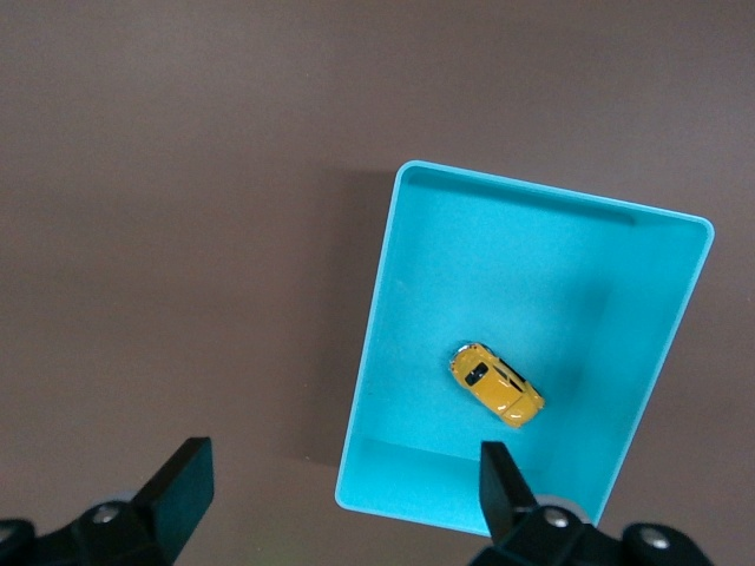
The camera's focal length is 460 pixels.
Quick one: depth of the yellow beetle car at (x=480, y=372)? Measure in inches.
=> 17.9 in
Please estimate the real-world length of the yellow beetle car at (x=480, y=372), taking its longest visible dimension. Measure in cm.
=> 10.2 cm
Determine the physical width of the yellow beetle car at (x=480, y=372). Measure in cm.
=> 4.5 cm
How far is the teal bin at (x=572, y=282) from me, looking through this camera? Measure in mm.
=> 457 mm
